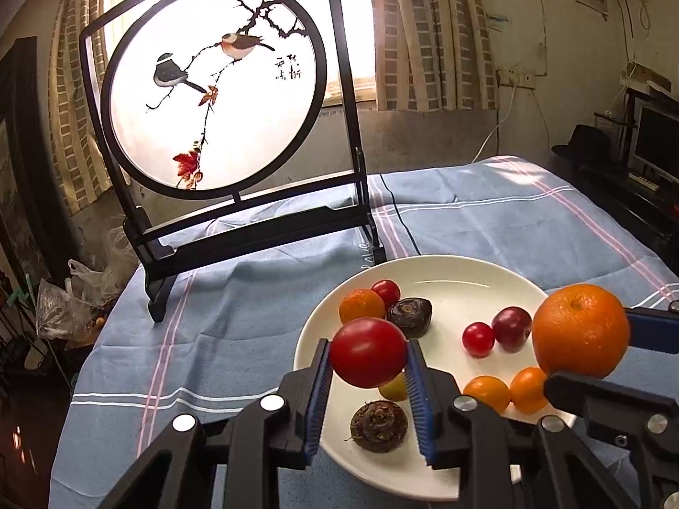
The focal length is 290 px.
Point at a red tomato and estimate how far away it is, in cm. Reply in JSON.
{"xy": [368, 352], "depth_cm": 10.4}
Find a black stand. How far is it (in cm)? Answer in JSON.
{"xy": [214, 91], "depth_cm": 26.8}
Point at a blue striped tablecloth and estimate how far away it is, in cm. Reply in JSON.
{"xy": [491, 205], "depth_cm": 48.1}
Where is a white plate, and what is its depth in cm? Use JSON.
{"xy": [472, 286], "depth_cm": 31.3}
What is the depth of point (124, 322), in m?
0.336
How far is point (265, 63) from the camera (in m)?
0.270
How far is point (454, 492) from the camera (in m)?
0.144
